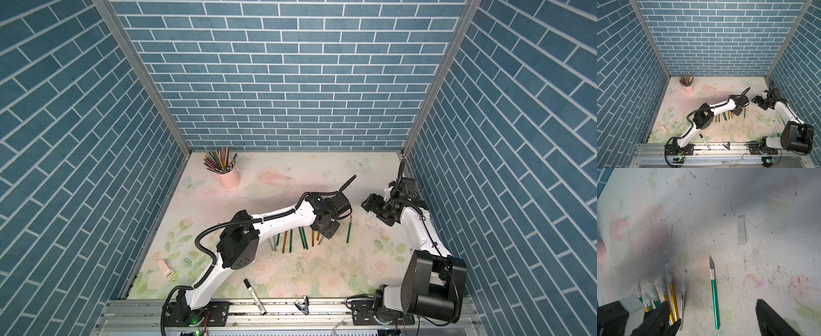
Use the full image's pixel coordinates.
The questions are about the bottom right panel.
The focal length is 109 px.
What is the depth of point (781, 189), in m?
0.15
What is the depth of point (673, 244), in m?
0.27
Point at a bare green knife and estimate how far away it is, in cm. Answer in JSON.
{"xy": [714, 293], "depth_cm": 21.6}
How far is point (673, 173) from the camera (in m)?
0.25
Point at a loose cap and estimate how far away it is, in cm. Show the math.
Location: (741, 231)
Opposite edges: (740, 215), (742, 244)
Apparent size = sqrt((742 - 740)^2 + (244 - 215)^2) = 29 px
Real size: about 4.7 cm
Depth = focal length * real size / apparent size = 109 * 4.7 / 29 = 17.7 cm
